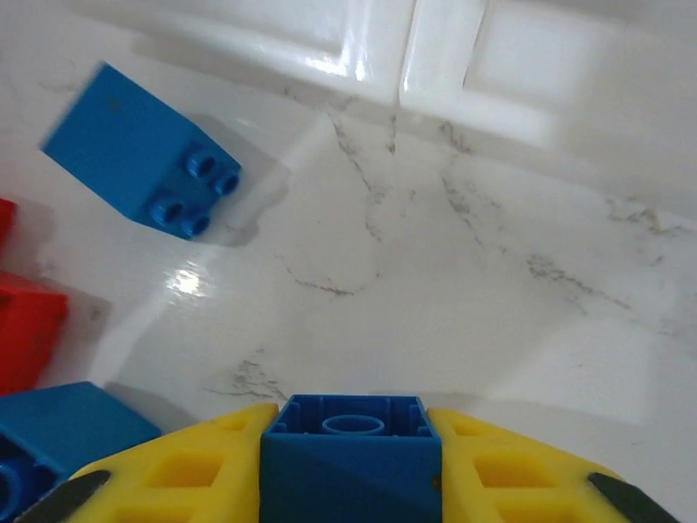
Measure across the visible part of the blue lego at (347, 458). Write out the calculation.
Physical size ≈ 3.1 cm
Opposite edges: (260, 458), (440, 458)
Apparent size = 440 - 260 = 180 px
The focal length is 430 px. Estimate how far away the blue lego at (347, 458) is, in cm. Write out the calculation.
Depth = focal length × physical size / apparent size = 430 × 3.1 / 180 = 7.4 cm
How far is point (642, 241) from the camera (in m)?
0.124
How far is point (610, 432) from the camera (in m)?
0.119
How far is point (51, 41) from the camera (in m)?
0.165
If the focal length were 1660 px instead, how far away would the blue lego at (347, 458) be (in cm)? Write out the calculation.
Depth = focal length × physical size / apparent size = 1660 × 3.1 / 180 = 28.6 cm
